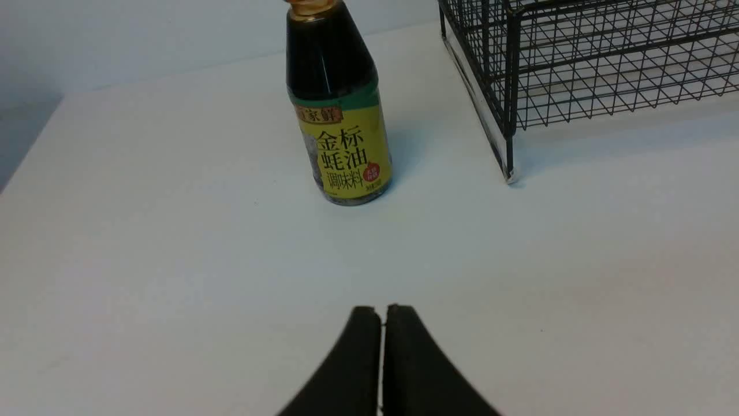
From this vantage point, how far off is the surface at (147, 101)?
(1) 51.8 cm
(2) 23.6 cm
(1)

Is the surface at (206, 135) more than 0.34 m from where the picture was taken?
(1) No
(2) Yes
(2)

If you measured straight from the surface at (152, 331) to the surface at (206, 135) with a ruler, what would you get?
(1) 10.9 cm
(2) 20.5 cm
(2)

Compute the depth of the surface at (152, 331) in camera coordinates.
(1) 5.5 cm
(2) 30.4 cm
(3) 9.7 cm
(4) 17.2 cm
(2)

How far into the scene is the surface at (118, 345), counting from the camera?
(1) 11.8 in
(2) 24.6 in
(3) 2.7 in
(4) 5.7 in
(1)

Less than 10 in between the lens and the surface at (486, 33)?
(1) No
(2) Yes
(1)

